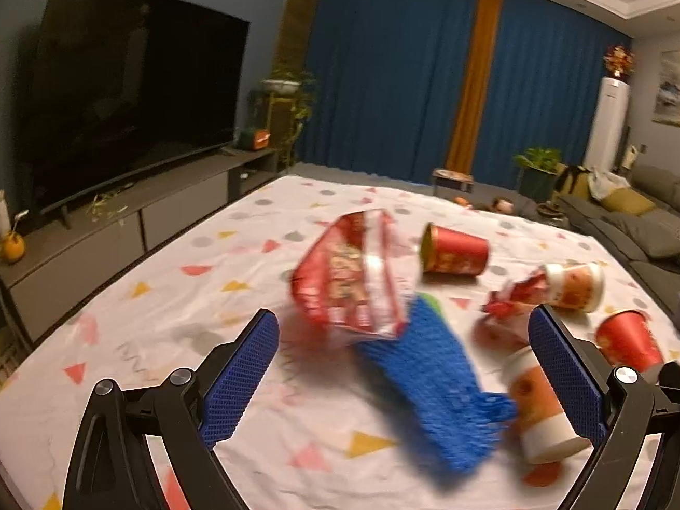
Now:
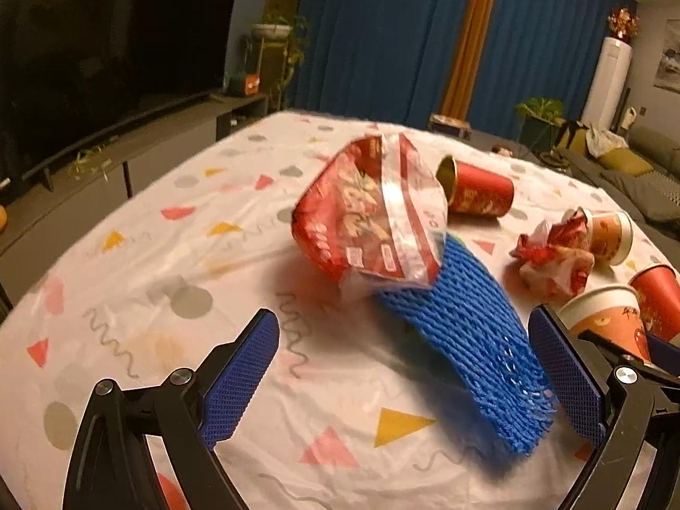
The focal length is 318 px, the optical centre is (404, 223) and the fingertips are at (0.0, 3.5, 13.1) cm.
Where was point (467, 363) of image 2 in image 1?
[423, 399]
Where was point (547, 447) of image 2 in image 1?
[491, 470]
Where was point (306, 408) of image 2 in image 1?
[294, 426]
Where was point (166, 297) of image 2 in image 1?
[188, 339]
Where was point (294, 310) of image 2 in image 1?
[291, 354]
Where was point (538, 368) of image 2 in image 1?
[485, 404]
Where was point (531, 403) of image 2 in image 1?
[475, 433]
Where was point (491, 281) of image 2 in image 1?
[451, 335]
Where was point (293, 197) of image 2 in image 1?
[294, 260]
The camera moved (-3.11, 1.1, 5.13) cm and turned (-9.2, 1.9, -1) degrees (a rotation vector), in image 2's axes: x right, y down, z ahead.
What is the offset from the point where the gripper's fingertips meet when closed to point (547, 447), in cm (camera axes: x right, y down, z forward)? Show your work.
Same point in image 1: (491, 470)
Lens distortion: too large to triangulate
Depth ≈ 13.9 cm
Right of the camera ≈ 8.5 cm
Down from the camera ≈ 13.4 cm
From the fingertips = (right, down, depth) - fingertips = (8.5, 13.4, 13.9) - (0.0, 3.5, 13.1) = (8.5, 9.9, 0.8) cm
Between the fingers? no
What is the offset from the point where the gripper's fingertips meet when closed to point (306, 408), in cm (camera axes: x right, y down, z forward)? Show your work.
Same point in image 1: (294, 426)
Lens distortion: too large to triangulate
Depth ≈ 14.1 cm
Right of the camera ≈ -5.2 cm
Down from the camera ≈ 9.8 cm
From the fingertips = (right, down, depth) - fingertips = (-5.2, 9.8, 14.1) - (0.0, 3.5, 13.1) = (-5.2, 6.3, 1.0) cm
Between the fingers? no
